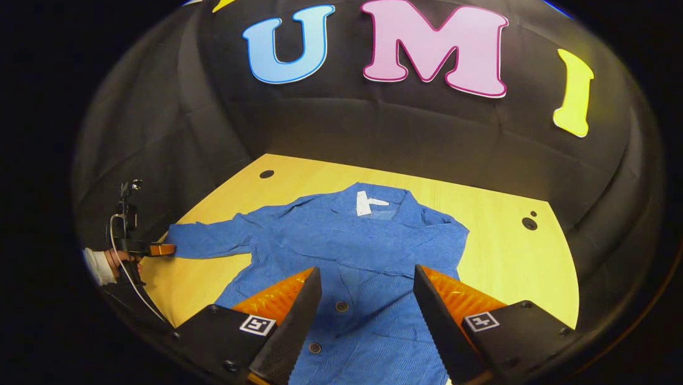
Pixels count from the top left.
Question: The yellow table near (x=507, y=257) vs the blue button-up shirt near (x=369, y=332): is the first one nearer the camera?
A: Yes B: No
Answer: B

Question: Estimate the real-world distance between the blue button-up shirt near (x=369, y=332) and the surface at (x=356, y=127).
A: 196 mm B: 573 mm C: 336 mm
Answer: B

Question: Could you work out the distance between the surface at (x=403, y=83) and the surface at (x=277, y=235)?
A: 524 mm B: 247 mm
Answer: A

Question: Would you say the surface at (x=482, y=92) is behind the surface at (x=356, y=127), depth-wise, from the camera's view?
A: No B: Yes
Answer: A

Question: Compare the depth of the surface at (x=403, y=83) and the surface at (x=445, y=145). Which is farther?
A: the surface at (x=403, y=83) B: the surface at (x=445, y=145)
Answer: B

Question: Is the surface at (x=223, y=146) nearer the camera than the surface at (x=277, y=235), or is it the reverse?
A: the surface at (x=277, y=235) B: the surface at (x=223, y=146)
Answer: A

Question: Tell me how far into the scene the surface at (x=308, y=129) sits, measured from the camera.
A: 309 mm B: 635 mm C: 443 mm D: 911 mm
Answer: B

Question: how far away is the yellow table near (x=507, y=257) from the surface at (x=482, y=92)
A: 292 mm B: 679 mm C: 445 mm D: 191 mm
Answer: C

